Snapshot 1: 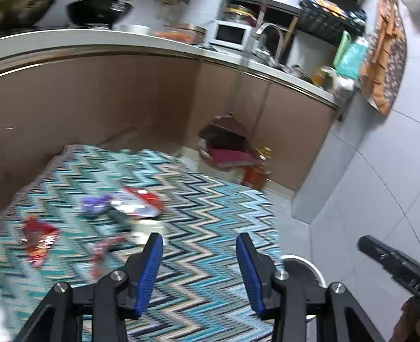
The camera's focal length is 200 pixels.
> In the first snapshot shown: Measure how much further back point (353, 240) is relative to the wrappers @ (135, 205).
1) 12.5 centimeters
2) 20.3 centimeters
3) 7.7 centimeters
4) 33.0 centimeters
4
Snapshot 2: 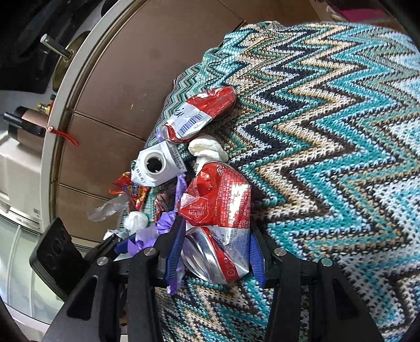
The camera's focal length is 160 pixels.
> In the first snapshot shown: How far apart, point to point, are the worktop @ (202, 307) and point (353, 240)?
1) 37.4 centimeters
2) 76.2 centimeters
2
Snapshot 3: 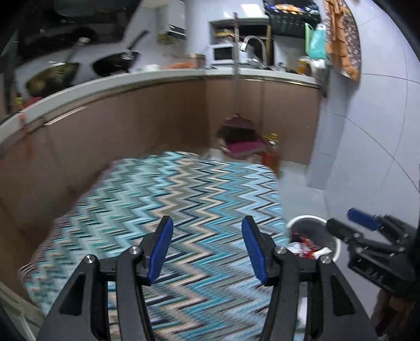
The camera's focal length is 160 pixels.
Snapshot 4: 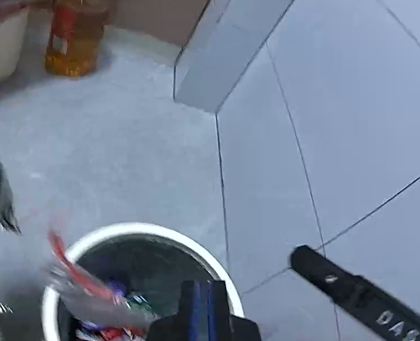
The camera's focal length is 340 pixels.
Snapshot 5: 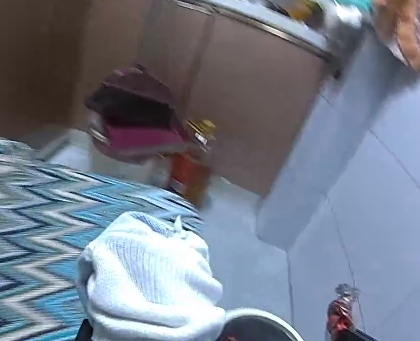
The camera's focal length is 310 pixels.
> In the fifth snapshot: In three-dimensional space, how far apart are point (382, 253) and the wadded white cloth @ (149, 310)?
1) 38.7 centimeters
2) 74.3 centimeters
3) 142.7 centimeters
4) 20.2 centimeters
2
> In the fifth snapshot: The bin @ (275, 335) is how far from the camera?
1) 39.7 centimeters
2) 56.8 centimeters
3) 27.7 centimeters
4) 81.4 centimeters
2
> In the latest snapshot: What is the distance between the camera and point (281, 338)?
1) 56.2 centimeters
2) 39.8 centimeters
1
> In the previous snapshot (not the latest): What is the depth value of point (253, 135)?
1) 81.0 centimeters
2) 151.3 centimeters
1
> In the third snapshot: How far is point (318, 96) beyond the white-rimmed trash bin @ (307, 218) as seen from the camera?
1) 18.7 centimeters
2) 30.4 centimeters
2
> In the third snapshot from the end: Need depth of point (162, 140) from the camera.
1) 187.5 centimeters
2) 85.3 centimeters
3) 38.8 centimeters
2
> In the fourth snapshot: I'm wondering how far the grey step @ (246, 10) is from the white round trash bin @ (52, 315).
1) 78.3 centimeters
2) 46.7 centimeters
1
